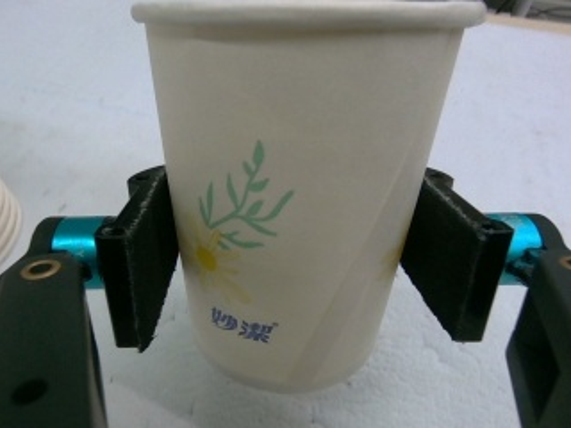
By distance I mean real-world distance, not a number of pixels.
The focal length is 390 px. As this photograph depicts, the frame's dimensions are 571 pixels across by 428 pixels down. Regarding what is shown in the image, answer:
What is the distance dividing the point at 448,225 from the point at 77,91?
235mm

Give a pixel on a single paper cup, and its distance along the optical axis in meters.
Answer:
[306,179], 0.068 meters

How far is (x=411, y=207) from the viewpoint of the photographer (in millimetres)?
86

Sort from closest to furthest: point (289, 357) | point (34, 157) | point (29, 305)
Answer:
1. point (29, 305)
2. point (289, 357)
3. point (34, 157)

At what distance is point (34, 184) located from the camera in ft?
0.589

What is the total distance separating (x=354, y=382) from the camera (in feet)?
0.424

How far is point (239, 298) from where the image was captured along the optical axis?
0.271ft

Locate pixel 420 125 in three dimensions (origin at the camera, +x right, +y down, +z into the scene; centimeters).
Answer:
(2.4, -1.6, 7.1)

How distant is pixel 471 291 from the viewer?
0.257ft

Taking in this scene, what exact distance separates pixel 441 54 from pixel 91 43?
28.5 cm

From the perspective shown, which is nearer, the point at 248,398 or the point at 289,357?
the point at 289,357

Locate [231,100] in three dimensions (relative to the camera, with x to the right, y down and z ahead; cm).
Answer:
(-0.9, -1.9, 6.4)

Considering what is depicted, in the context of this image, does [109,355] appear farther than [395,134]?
Yes

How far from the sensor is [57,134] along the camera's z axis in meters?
0.205

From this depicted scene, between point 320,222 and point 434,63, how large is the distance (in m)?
0.032

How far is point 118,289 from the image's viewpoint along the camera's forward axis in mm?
74

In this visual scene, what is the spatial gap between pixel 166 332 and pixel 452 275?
9.8cm

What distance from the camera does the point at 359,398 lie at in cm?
12.6
